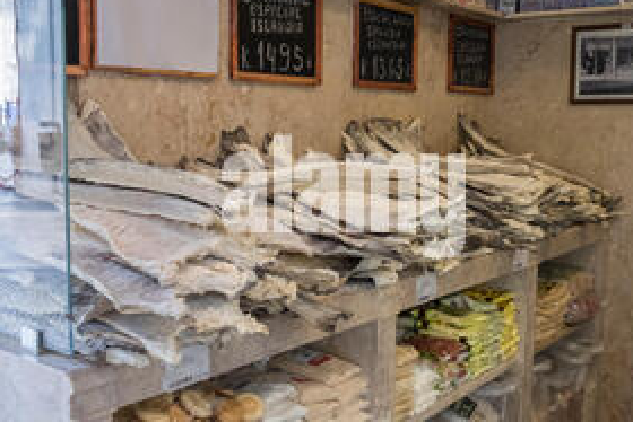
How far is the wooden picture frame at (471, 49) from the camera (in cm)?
349.5
